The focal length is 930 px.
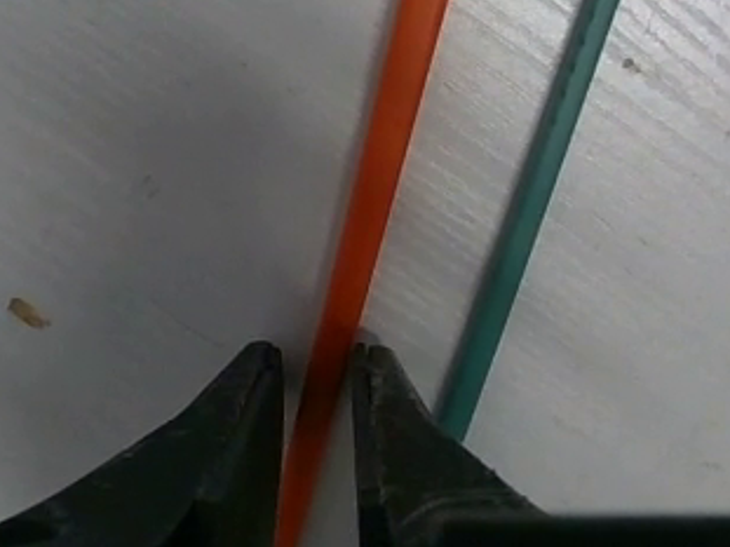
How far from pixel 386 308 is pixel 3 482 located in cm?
7.2

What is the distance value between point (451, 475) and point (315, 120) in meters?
0.066

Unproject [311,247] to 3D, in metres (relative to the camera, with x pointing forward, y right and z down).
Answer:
(0.144, -0.008, -0.004)

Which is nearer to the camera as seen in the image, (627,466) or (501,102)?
(501,102)

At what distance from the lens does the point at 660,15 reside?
13.5cm

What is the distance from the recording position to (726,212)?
0.144 m

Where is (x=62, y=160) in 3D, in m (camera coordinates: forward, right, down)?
(0.140, -0.046, -0.017)

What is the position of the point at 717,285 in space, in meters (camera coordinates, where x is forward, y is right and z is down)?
(0.148, 0.056, 0.002)

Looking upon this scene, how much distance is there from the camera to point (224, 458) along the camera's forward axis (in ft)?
0.312

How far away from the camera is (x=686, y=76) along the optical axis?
137mm

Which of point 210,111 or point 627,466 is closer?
point 210,111

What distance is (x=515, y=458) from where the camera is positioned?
0.515 feet

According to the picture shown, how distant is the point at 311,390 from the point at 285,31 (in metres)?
0.057

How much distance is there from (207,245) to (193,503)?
6.7 cm

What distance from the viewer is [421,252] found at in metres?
0.145

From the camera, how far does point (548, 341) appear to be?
150mm

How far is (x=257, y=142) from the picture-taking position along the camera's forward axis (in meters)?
0.139

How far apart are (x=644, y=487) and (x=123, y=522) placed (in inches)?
4.24

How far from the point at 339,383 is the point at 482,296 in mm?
27

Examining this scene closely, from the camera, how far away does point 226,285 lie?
146mm
